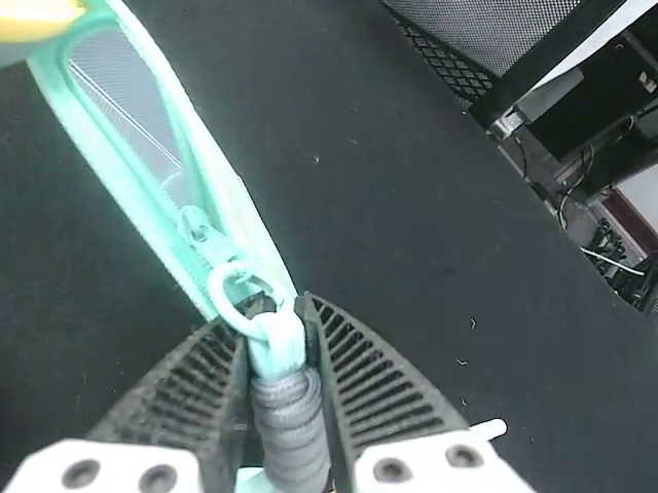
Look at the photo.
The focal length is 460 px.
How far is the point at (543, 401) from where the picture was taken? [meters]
~0.362 m

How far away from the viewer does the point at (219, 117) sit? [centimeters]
~36.0 cm

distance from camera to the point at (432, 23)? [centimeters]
~50.2 cm

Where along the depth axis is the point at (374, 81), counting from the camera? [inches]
~17.0 in

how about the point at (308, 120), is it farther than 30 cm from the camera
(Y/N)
Y

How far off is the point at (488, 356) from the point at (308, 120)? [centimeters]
~24.0 cm

